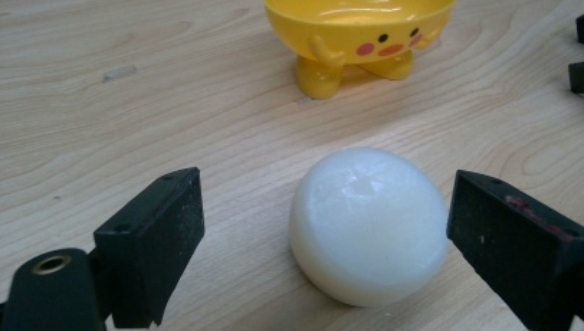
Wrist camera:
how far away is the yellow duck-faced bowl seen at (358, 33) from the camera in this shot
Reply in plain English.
Roughly 164 mm from the viewpoint.
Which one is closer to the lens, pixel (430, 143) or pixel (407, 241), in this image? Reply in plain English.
Pixel (407, 241), it seems.
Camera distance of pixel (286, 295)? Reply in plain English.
About 137 mm from the camera.
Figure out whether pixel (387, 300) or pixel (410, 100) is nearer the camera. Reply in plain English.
Closer: pixel (387, 300)
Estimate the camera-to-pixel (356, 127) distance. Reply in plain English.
Approximately 197 mm.
